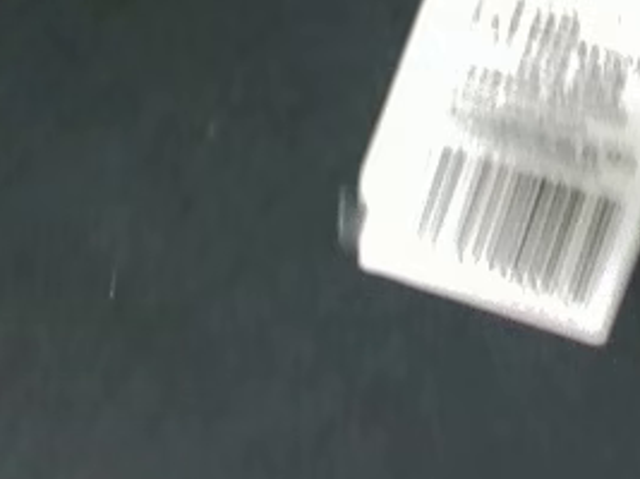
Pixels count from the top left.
1. What's the depth to the surface at column 444, row 17? Roughly is fine.
239 mm
2. The surface at column 444, row 17 is how far from the surface at column 264, row 17? Roughly is fine.
46 mm
3. Measure the surface at column 130, row 446 to the surface at column 68, row 286, straight line. Roughly is fine.
33 mm
4. please estimate depth for the surface at column 68, row 286
Roughly is fine.
286 mm
5. How far into the scene is the surface at column 145, row 343, counting from the camera? Roughly is fine.
285 mm
6. Judging from the image, how far is the surface at column 226, row 63 from the surface at column 145, row 343? Roughly is fine.
56 mm
7. please estimate depth for the surface at column 130, row 446
Roughly is fine.
289 mm
8. Report the depth value at the surface at column 200, row 5. Roughly is fine.
275 mm
